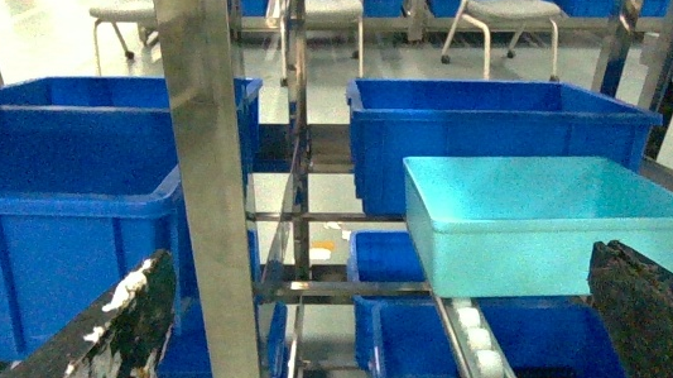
- side shift to align with the steel post at (200, 152): left: 0.09 m
- the steel post at (200, 152) depth from viewpoint: 0.29 m
